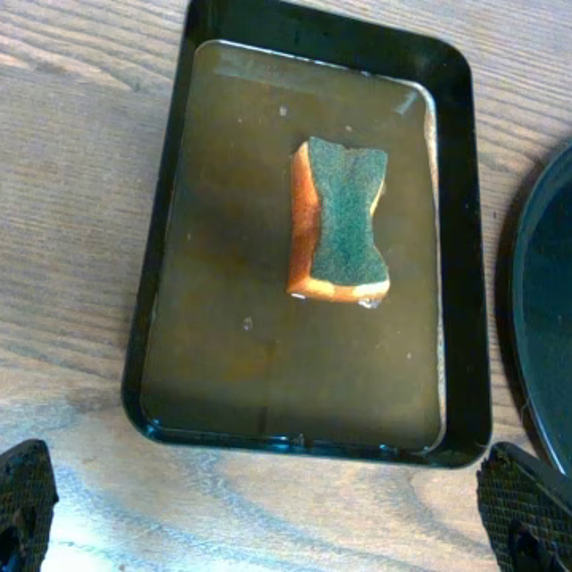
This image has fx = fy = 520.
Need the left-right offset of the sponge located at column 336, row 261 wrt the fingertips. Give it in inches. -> 1.5 in right
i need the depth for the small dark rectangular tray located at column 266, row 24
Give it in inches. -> Around 13.0 in
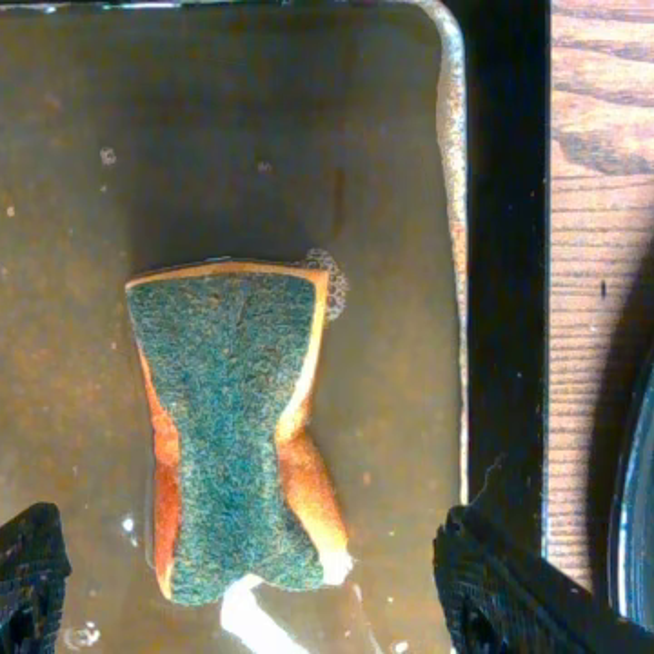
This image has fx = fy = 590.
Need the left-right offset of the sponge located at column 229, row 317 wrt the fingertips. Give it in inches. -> 0.2 in left
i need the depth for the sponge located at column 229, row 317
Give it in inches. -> Around 5.9 in
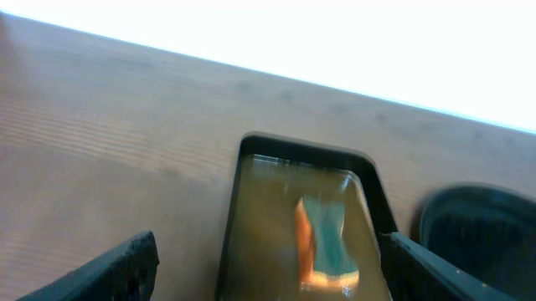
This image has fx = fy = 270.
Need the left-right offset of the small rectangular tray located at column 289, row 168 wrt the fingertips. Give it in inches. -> 1.1 in right
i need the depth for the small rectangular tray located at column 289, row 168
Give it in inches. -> Around 15.0 in
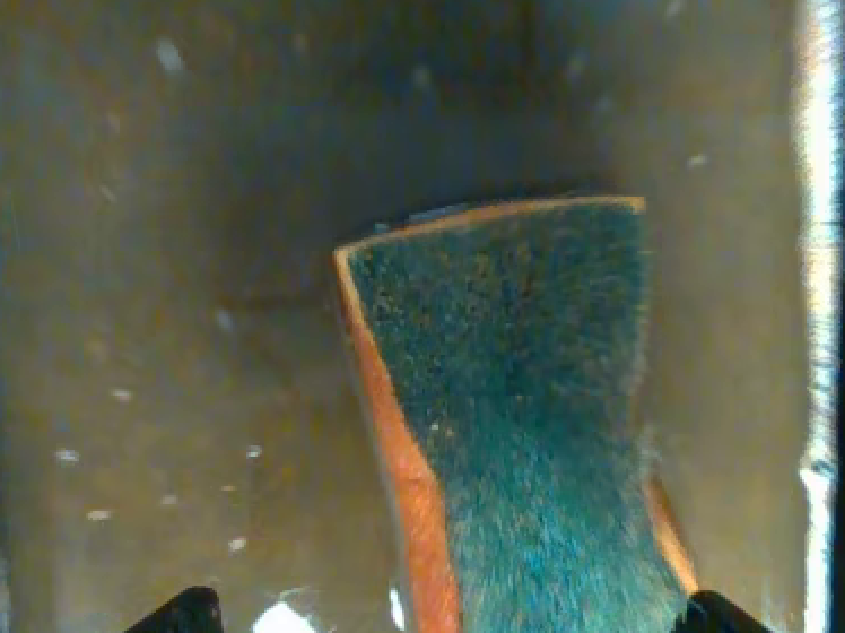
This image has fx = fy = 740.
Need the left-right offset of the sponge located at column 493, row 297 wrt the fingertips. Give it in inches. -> 0.3 in right
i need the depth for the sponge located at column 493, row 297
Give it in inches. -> Around 4.7 in
